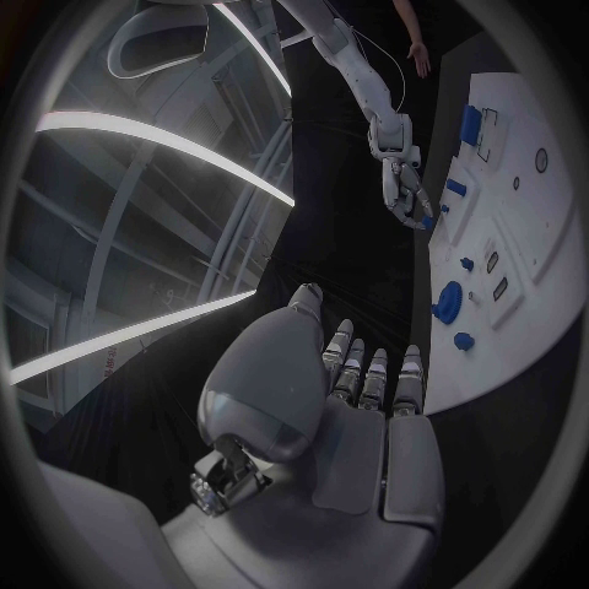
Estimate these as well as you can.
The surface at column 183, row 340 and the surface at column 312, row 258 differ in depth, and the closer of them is the surface at column 183, row 340.
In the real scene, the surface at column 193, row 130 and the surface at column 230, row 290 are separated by 1.8 m, point to point.
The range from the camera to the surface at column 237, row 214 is 2.1 m.
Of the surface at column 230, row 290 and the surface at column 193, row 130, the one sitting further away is the surface at column 230, row 290.
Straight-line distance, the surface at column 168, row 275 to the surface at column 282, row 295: 1.7 m.
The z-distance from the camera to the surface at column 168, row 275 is 1.9 m.
